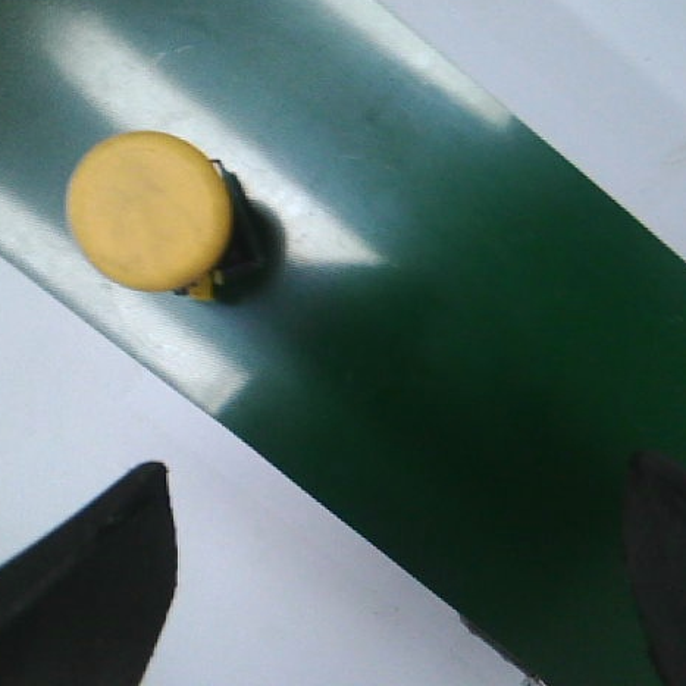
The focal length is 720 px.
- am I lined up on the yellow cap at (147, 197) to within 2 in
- no
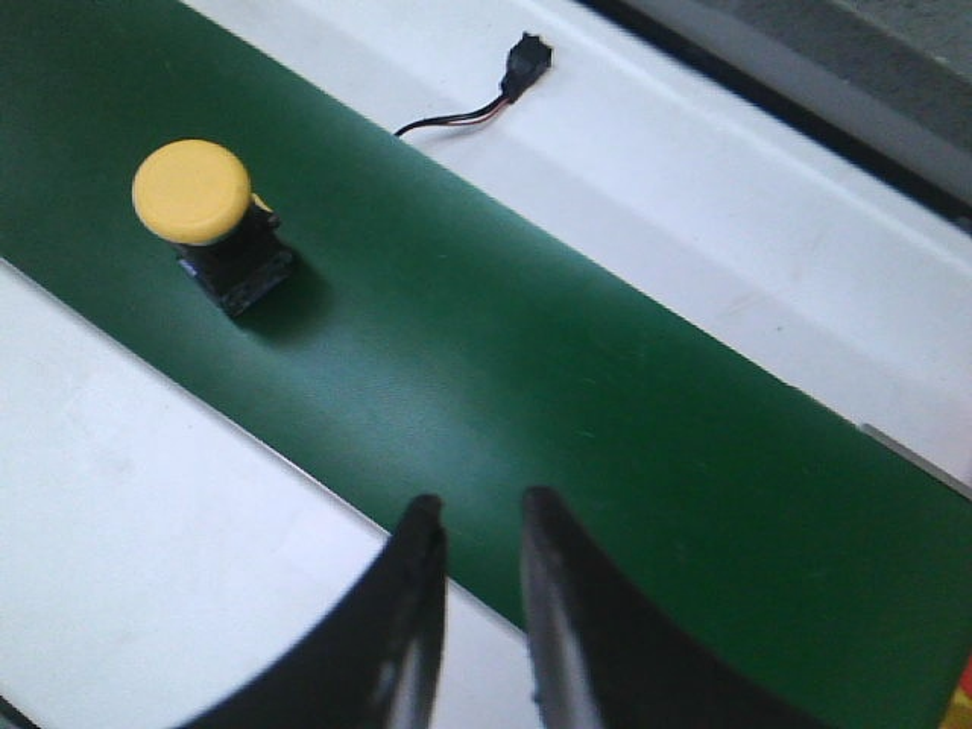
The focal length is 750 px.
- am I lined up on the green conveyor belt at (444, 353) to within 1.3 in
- no
